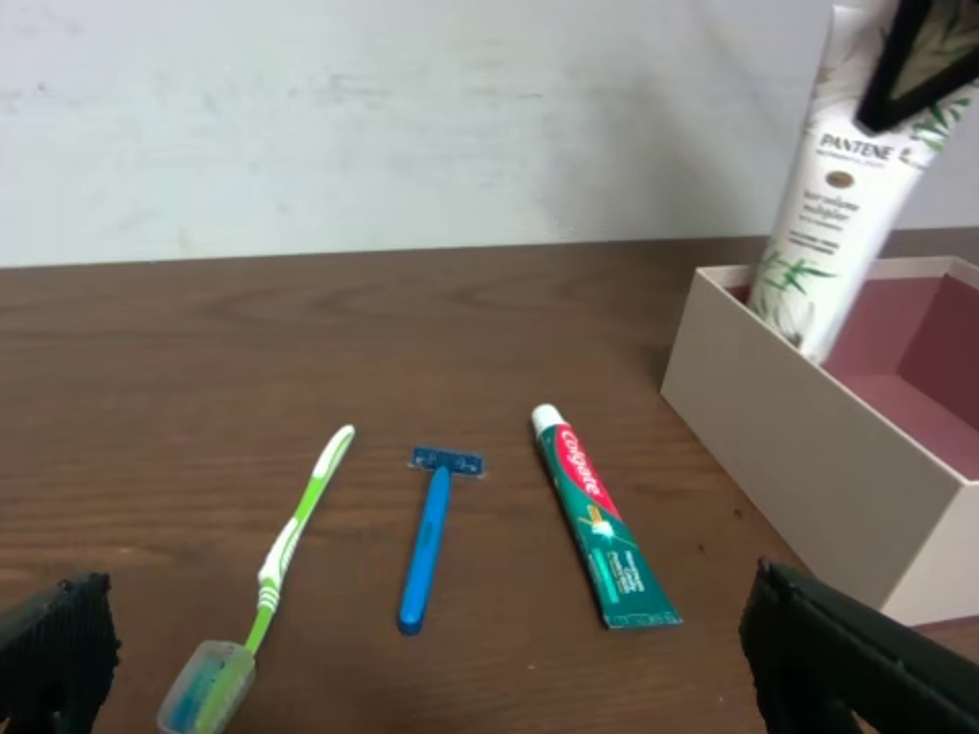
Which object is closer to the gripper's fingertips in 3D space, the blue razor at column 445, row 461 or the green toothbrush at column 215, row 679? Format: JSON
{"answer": "green toothbrush"}
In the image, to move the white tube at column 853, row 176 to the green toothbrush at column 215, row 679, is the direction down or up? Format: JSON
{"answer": "down"}
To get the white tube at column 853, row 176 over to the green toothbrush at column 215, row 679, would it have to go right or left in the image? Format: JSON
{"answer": "left"}
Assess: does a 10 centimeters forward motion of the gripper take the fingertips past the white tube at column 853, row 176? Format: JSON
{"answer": false}
